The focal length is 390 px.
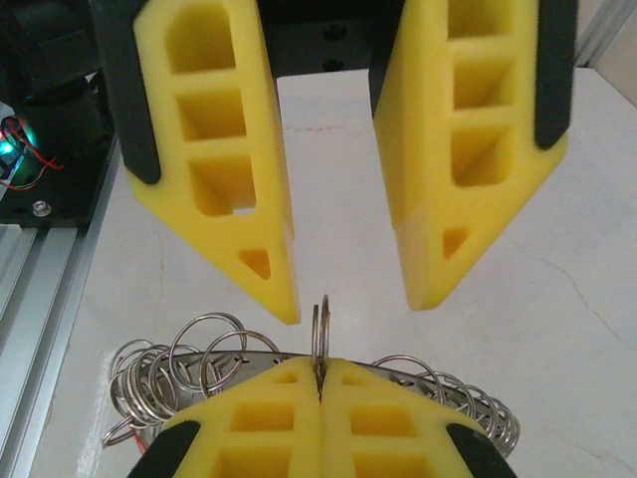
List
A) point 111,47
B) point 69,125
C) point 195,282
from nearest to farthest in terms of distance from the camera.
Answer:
point 111,47
point 195,282
point 69,125

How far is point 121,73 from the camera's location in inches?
2.49

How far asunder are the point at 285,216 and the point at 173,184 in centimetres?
2.0

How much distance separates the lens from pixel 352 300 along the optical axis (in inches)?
12.29

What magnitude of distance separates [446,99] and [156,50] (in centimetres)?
4.8

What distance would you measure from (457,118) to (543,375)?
294mm

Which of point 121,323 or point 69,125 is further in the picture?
point 69,125

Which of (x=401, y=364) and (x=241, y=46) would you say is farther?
(x=401, y=364)

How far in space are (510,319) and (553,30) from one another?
298mm

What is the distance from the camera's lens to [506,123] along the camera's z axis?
0.066 metres

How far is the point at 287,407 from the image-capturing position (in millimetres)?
71

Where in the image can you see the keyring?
(320, 329)

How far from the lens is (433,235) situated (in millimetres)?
70

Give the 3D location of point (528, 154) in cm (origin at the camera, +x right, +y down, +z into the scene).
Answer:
(3.7, -1.5, 6.8)

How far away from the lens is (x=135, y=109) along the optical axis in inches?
2.53

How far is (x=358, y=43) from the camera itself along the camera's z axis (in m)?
0.110

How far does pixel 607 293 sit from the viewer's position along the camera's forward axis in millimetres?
347

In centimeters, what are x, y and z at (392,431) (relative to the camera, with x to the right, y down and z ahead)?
(1.4, 3.6, 7.2)
